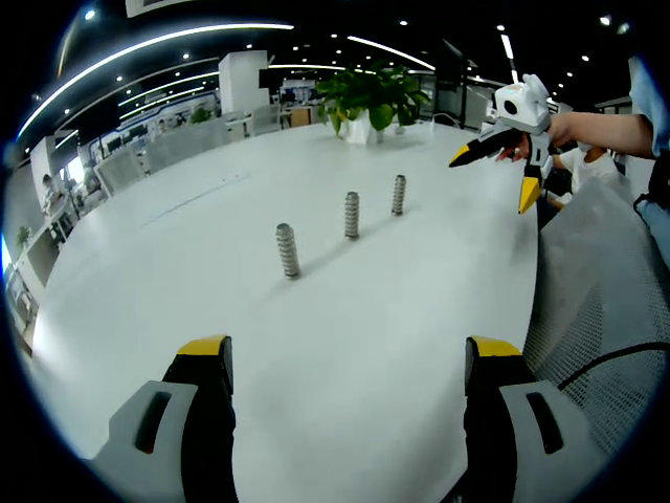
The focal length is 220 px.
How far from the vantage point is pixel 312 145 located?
702 millimetres

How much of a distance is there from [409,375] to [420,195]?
30.7cm

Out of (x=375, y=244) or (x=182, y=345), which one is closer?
(x=182, y=345)

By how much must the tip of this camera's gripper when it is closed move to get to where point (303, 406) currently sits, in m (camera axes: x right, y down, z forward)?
(-0.031, 0.050, 0.003)

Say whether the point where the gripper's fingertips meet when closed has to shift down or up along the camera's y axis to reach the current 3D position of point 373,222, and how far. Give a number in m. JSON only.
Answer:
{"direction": "up", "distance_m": 0.088}

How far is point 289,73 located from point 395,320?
21.534 ft

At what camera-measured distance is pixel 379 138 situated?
2.307 ft

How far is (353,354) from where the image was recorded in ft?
0.497

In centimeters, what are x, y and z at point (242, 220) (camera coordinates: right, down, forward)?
(-15.4, -3.7, 30.8)

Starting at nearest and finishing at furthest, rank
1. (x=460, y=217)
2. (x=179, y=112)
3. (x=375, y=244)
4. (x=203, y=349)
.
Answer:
1. (x=203, y=349)
2. (x=375, y=244)
3. (x=460, y=217)
4. (x=179, y=112)

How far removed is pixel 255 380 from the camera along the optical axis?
131 mm

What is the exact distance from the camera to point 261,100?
4.070 metres

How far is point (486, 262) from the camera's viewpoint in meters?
0.227

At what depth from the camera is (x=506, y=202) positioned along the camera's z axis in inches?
14.31

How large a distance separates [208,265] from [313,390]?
0.622ft

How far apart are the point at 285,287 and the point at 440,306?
0.147 metres

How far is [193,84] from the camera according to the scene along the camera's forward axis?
3.414m

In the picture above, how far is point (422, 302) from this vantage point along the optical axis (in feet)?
0.618

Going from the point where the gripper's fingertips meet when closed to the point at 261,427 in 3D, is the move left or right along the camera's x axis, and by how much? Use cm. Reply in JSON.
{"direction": "left", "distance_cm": 5.9}

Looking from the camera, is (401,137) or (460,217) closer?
(460,217)

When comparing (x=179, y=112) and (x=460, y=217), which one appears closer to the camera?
(x=460, y=217)

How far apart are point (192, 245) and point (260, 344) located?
197 millimetres

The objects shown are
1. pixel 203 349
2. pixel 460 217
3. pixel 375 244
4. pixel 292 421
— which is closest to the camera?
pixel 203 349

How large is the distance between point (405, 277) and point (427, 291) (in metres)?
0.028

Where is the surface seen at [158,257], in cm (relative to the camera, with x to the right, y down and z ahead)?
(-27.4, 1.8, 24.1)

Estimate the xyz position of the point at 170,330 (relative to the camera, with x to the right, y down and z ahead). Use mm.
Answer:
(-170, 84, 154)

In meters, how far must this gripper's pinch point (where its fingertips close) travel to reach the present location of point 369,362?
0.044
